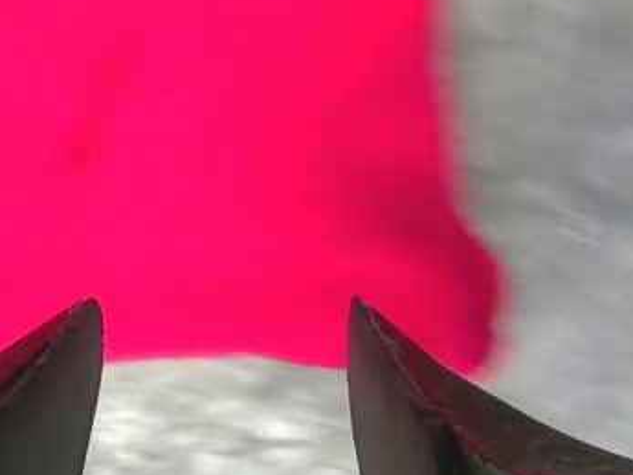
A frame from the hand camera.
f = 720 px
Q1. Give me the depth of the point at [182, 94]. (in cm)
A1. 21.4

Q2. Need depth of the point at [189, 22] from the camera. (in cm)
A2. 20.9

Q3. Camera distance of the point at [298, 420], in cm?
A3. 25.3

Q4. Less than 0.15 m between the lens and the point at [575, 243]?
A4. No.

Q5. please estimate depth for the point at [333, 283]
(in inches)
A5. 9.2

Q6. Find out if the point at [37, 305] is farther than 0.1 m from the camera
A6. Yes.

